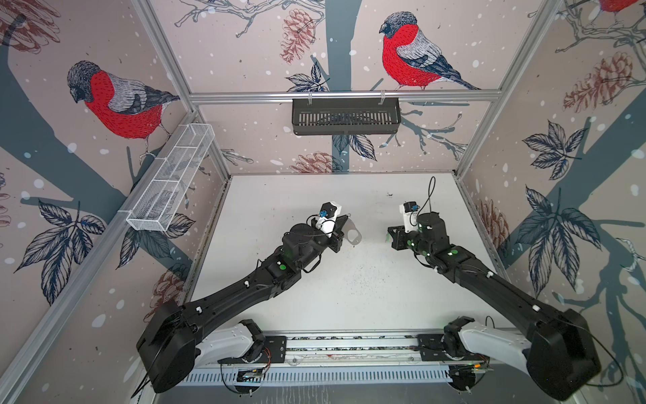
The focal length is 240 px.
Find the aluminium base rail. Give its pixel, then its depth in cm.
(319, 359), 73.6 cm
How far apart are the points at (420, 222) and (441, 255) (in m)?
0.093
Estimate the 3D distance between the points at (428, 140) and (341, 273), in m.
0.733
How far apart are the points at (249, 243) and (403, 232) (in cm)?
61.7
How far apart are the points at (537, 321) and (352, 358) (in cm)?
50.6
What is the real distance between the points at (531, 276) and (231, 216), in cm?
116.2
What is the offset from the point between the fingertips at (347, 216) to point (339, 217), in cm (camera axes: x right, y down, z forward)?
-2.3, 0.0, -2.8
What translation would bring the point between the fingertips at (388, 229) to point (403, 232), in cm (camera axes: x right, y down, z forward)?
1.9, -0.5, -10.4
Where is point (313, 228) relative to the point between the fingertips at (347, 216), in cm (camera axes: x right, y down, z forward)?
-9.8, 3.0, -3.3
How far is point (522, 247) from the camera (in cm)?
85.6
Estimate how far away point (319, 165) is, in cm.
127.2
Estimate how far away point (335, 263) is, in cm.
93.7
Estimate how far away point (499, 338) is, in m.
0.535
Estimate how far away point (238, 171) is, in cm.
128.6
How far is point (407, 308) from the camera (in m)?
0.832
